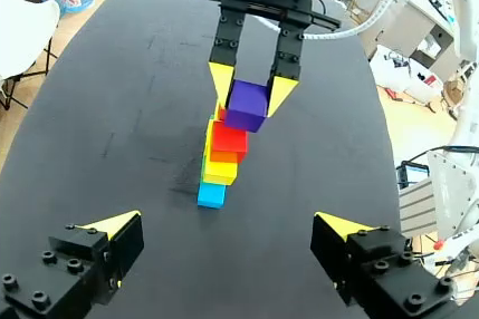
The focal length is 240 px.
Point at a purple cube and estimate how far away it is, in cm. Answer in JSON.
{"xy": [246, 113], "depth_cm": 18.3}
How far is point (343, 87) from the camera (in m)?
0.442
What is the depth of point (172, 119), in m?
0.343
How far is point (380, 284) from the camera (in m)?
0.044
